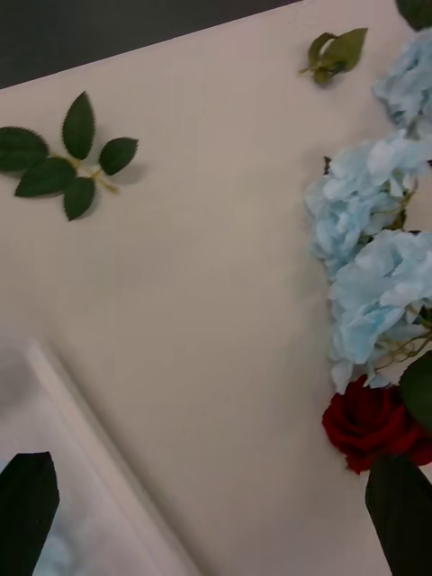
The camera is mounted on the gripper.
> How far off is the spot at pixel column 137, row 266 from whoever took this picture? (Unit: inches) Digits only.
13
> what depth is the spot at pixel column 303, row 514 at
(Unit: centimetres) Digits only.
31
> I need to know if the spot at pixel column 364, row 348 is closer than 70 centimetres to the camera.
yes
